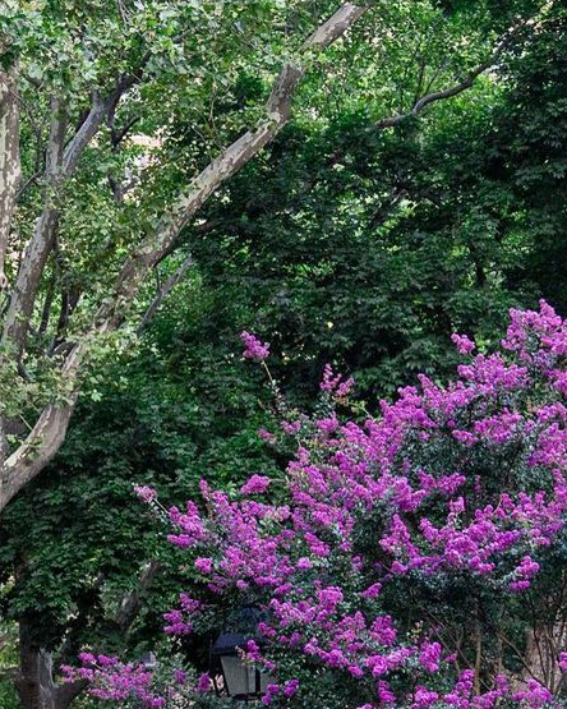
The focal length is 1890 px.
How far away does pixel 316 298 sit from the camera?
23045 millimetres

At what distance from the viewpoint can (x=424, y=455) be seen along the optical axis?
16.6 m

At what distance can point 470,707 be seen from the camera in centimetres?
1458

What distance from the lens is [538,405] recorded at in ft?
56.5

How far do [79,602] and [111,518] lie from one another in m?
1.58

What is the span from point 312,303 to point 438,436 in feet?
21.8

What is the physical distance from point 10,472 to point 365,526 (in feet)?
19.0

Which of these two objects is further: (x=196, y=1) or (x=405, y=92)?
(x=405, y=92)

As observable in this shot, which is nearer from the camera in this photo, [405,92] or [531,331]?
[531,331]

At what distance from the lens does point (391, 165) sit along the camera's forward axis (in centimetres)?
2481

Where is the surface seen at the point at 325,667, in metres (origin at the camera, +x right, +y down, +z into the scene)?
(0.35, 2.60, 15.67)

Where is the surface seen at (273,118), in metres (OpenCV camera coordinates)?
(-0.11, -2.77, 22.24)

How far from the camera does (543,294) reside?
24.1 meters

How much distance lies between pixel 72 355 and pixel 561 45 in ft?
25.0

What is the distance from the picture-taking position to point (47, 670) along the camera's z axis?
30509 mm

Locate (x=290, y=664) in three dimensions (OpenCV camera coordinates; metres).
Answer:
(0.06, 2.61, 15.88)

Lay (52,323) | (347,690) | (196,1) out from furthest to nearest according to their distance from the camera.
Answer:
1. (52,323)
2. (196,1)
3. (347,690)

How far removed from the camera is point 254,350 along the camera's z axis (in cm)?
1941

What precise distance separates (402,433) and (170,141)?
27.3 ft

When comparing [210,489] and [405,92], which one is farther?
[405,92]

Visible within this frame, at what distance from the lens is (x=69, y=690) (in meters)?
28.9

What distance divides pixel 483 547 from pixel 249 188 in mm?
9948

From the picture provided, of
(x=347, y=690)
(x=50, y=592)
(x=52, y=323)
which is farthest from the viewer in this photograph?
(x=52, y=323)
